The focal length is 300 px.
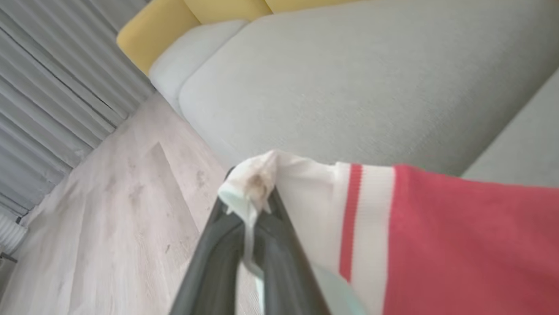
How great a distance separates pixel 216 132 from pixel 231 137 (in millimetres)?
107

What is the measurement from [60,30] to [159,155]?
6.149 ft

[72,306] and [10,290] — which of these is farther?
[10,290]

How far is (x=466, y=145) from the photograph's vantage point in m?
0.431

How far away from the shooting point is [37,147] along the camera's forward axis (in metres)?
2.742

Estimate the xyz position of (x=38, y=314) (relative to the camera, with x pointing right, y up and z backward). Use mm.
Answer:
(-1215, -796, -1365)

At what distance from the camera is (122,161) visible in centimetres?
217.6

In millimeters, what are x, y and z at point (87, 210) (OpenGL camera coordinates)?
(-1314, -364, -1922)

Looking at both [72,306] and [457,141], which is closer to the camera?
[457,141]

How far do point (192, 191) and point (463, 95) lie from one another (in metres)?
1.134

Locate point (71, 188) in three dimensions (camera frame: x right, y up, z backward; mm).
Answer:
(-1875, -278, -2504)

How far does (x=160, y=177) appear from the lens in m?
1.619

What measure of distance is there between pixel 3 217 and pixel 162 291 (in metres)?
2.256

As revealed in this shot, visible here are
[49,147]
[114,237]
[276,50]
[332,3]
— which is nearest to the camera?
[276,50]

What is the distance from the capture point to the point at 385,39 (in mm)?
588

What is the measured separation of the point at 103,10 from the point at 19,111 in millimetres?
1265

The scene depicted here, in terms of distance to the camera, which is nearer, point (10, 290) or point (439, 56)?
point (439, 56)

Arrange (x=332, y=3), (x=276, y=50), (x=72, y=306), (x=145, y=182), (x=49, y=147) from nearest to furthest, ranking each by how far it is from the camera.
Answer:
(x=276, y=50), (x=332, y=3), (x=72, y=306), (x=145, y=182), (x=49, y=147)

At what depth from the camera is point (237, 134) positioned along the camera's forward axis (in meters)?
0.699

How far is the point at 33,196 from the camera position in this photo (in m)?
2.842

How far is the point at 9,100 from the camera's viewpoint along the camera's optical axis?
8.246ft

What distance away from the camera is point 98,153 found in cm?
277.7

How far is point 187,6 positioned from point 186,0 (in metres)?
0.085
